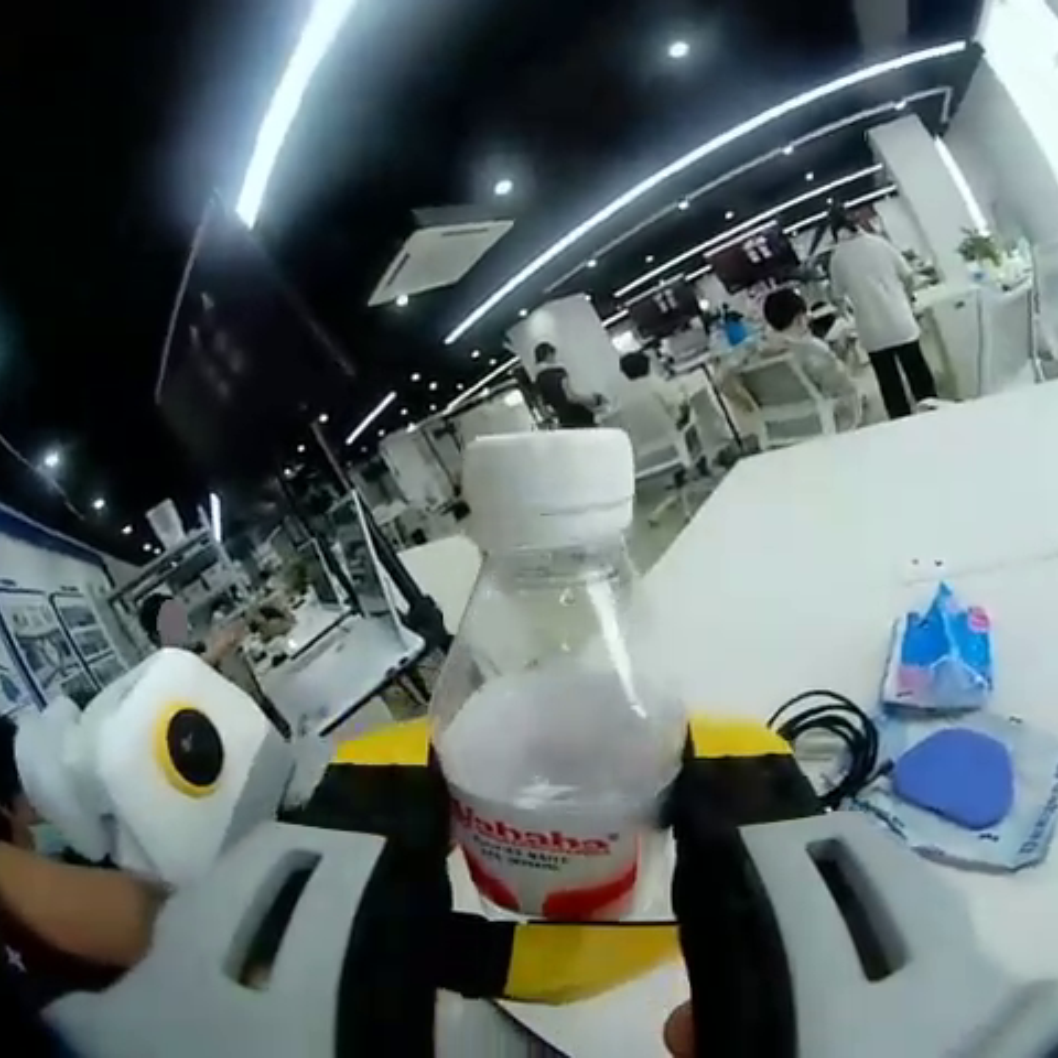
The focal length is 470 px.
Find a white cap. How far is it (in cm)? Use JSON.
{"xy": [556, 486], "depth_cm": 7.8}
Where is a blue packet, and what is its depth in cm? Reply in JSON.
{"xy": [937, 660], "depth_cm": 26.6}
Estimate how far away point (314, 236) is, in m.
2.351
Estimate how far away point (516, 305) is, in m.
5.360
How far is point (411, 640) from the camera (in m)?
0.670
